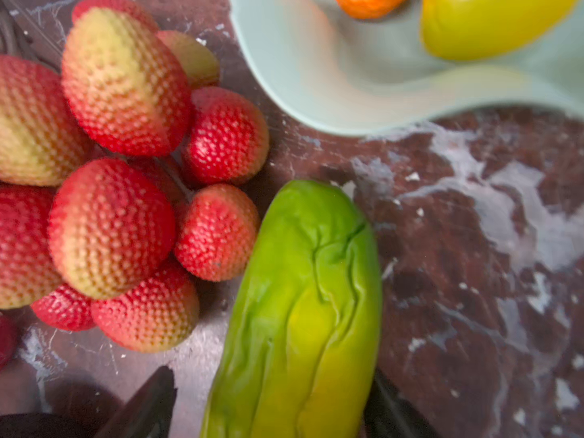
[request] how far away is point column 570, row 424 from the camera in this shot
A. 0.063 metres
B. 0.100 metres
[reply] B
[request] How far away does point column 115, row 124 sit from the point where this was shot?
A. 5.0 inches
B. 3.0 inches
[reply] B
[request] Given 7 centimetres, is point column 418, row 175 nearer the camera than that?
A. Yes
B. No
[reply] B
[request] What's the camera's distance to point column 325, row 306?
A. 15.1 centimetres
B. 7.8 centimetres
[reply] B
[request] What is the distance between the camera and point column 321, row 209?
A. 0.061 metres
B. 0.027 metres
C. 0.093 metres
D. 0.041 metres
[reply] C
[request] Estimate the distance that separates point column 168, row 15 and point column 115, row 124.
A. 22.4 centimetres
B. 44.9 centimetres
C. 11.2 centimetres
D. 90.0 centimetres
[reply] C
